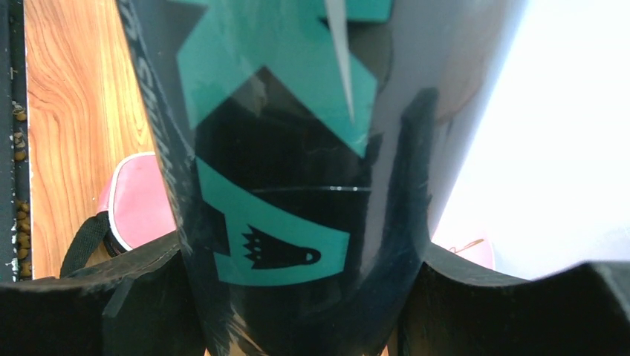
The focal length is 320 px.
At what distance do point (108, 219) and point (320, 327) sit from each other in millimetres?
228

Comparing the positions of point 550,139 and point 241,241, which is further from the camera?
point 550,139

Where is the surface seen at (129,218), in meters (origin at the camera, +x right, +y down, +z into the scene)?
(-0.143, 0.033, 0.249)

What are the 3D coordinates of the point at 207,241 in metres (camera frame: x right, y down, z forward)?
(-0.021, 0.013, 0.064)

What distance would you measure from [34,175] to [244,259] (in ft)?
0.861

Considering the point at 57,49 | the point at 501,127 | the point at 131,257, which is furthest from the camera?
the point at 501,127

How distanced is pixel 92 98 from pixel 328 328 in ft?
1.023

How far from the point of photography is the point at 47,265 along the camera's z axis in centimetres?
22.3

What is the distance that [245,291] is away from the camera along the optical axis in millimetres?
67

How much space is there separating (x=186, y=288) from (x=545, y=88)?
2.376 ft

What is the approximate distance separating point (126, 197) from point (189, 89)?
0.246m

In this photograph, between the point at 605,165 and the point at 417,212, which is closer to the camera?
the point at 417,212

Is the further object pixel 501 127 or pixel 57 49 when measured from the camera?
pixel 501 127

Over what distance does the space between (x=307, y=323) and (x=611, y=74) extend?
2.358 feet

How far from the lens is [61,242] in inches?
9.15

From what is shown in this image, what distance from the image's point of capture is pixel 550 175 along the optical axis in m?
0.597

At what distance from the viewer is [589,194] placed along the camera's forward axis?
1.832 feet

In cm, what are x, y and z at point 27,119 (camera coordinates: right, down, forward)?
(-22.3, -4.5, 24.8)

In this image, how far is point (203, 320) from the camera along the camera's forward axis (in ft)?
0.291

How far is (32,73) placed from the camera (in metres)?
0.262

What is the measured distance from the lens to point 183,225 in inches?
2.62

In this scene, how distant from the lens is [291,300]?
66mm

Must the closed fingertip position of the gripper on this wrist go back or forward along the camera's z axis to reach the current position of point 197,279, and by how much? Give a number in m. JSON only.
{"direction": "back", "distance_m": 0.073}

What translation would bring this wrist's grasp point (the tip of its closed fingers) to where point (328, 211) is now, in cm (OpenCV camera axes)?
(0.9, -1.2, -9.3)

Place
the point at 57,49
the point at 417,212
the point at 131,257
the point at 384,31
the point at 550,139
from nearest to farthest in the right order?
the point at 384,31, the point at 417,212, the point at 131,257, the point at 57,49, the point at 550,139

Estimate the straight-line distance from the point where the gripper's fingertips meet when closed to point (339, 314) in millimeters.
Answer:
81

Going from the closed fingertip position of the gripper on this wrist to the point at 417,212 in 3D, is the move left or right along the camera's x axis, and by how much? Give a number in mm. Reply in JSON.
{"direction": "right", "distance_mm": 27}
